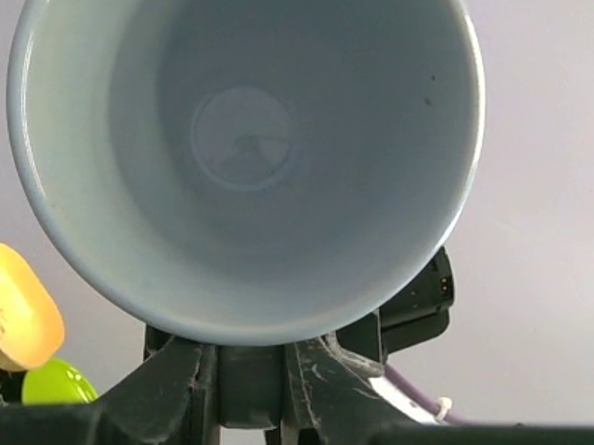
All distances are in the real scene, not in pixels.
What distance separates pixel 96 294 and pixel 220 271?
2.195 ft

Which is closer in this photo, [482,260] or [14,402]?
[14,402]

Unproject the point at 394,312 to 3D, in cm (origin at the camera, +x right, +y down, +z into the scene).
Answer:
(5.3, 5.0, 32.1)

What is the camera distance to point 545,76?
71.8 cm

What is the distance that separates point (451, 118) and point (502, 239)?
67.1cm

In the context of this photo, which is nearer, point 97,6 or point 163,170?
point 97,6

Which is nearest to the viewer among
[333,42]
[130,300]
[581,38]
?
[130,300]

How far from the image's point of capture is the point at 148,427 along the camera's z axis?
7.0cm

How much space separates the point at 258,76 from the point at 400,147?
1.54 inches

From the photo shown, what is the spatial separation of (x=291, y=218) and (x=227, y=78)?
0.120ft

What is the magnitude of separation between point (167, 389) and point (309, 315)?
0.105 ft

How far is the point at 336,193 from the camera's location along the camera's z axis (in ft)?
0.435

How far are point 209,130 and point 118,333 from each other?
66.5 cm

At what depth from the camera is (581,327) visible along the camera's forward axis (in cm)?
75.7

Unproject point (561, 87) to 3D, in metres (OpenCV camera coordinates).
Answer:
(0.316, -0.161, 0.720)

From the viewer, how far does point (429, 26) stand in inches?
4.42

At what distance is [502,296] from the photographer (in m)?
0.751

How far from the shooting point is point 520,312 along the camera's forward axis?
0.754 metres

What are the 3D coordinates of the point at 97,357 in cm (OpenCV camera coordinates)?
(-26.4, 17.9, 74.9)

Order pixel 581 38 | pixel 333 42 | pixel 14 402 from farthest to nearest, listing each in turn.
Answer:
1. pixel 581 38
2. pixel 14 402
3. pixel 333 42

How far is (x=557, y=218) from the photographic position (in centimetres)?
74.0

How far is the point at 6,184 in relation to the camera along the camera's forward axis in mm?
729

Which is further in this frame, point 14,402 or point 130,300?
point 14,402
